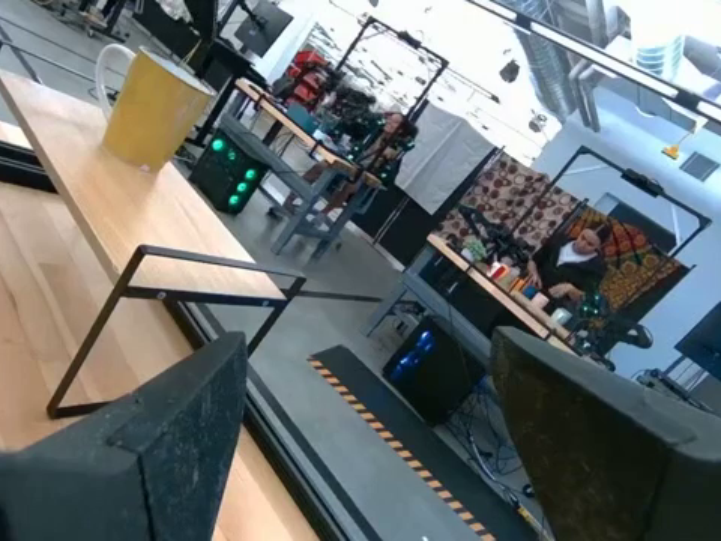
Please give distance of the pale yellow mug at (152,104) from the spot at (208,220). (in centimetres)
around 14 centimetres
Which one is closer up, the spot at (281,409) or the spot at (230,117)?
the spot at (281,409)
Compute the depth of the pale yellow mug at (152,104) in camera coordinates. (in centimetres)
around 53 centimetres
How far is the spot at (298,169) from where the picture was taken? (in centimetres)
around 378 centimetres
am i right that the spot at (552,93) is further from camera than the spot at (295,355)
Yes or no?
yes
